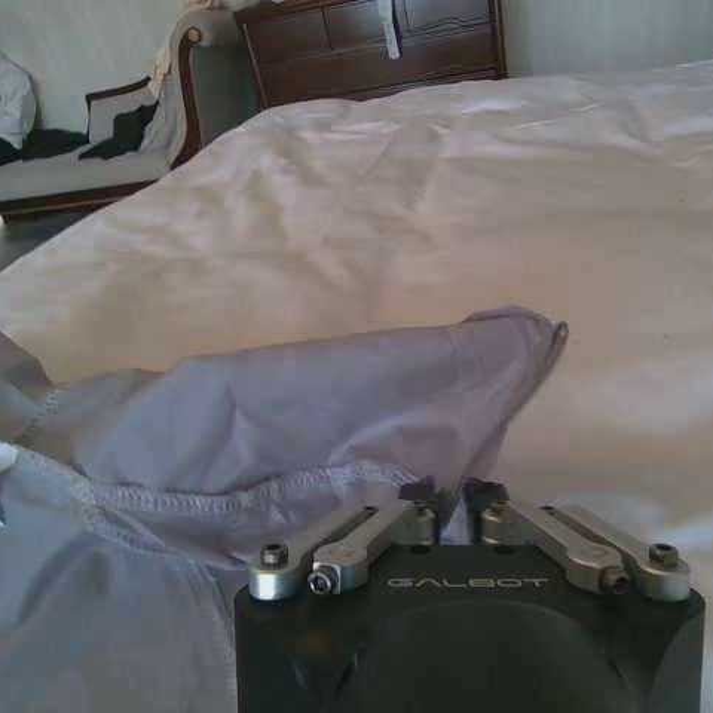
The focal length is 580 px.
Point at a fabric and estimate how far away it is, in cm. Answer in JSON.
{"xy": [2, 97], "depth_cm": 324.6}
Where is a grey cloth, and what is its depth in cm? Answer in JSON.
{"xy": [150, 483], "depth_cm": 21.6}
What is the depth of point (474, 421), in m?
0.22
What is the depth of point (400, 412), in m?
0.22
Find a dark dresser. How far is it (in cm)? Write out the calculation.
Pixel: (312, 48)
Endpoints: (250, 56), (500, 33)
Span in pixels = sqrt((500 - 250)^2 + (56 - 33)^2) = 251 px
True span: about 114.4 cm
Distance from the camera = focal length * true span / span in pixels = 580 * 114.4 / 251 = 264.4 cm
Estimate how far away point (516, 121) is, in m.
0.91
